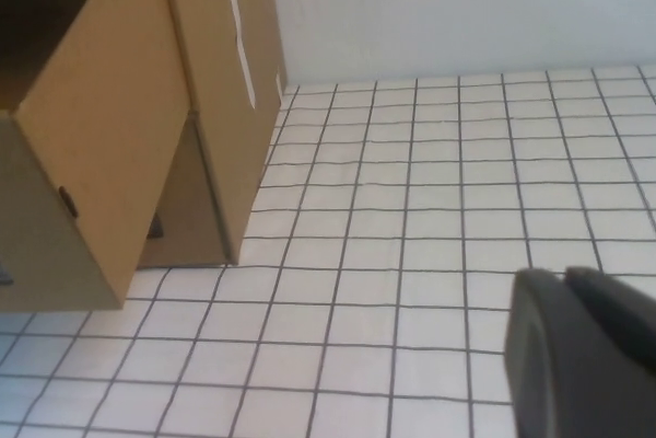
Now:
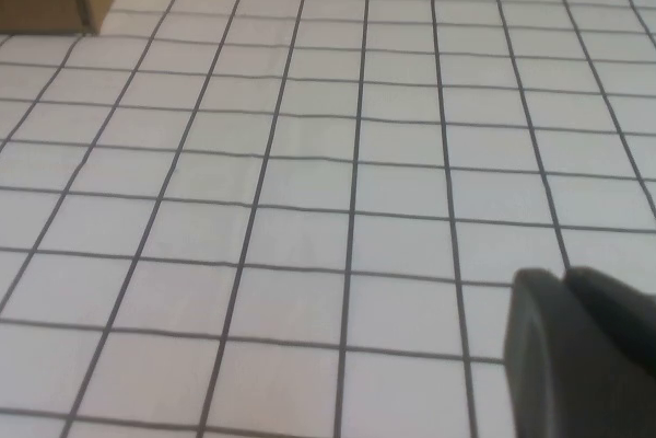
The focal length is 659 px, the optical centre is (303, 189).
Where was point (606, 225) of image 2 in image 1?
out of view
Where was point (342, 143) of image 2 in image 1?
[453, 376]
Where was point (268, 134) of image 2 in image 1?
[388, 366]
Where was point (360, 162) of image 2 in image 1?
[470, 397]
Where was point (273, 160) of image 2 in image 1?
[395, 395]
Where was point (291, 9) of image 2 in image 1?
[395, 227]
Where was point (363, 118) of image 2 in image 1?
[469, 348]
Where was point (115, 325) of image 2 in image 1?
out of view
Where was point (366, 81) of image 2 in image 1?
[468, 305]
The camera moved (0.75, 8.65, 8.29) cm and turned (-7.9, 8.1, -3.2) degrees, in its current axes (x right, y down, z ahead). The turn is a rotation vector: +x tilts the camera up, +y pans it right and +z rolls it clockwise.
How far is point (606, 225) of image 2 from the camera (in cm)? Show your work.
Same point in image 1: out of view, so can't triangulate
Depth ≈ 30.9 cm
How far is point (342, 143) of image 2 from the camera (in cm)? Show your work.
Same point in image 1: (453, 376)
Lens distortion: small
Corrected for the turn = (453, 376) rotated by (7.9, -8.1, 3.2) degrees = (347, 283)
Disparity in y = 283 − 143 = 140 px
Pixels from centre = 283 − 189 = 94 px
Depth = (focal length × move down − pixels from centre × move ahead) / disparity = (659 × 8.65 − 94 × 8.29) / 140 = (5700.35 − 779.26) / 140 = 4921.09 / 140 = 35.2 cm
